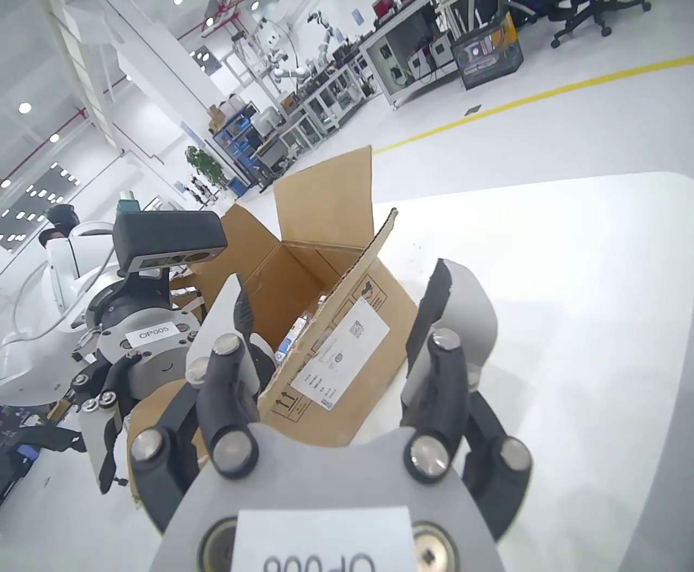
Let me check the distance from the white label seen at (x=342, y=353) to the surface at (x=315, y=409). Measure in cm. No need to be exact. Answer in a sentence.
I get 7 cm.
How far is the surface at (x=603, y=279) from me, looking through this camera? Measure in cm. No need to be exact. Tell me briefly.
Depth: 28 cm.
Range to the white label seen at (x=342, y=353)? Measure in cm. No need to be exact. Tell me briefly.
About 31 cm from the camera.
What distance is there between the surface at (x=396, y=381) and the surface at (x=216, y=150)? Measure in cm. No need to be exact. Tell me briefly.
Estimated: 629 cm.
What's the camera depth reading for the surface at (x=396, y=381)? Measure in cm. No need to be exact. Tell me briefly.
Approximately 37 cm.
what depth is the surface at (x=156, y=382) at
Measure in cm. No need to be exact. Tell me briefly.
Close to 20 cm.
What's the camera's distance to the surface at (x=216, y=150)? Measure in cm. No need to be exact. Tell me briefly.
537 cm, roughly.
